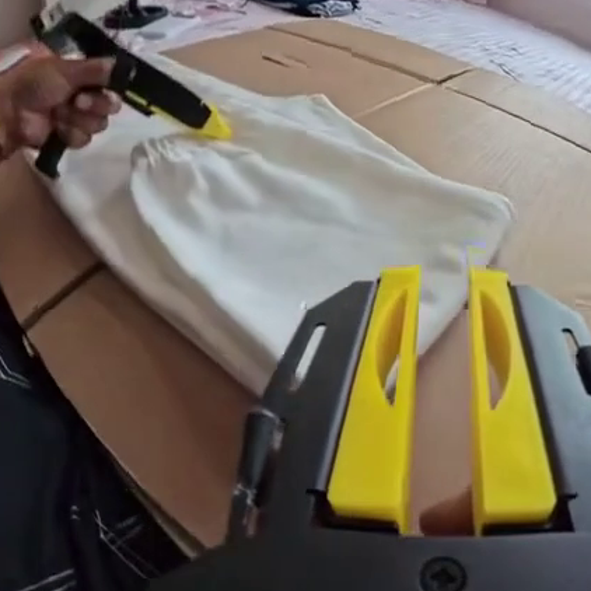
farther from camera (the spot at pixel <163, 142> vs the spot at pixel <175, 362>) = The spot at pixel <163, 142>
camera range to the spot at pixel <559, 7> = 200.2 cm
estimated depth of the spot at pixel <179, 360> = 39.5 cm
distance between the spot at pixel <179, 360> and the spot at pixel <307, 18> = 158.7 cm
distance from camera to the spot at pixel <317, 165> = 56.3 cm
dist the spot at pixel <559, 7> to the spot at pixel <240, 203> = 317.0 cm
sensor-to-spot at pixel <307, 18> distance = 144.0 cm
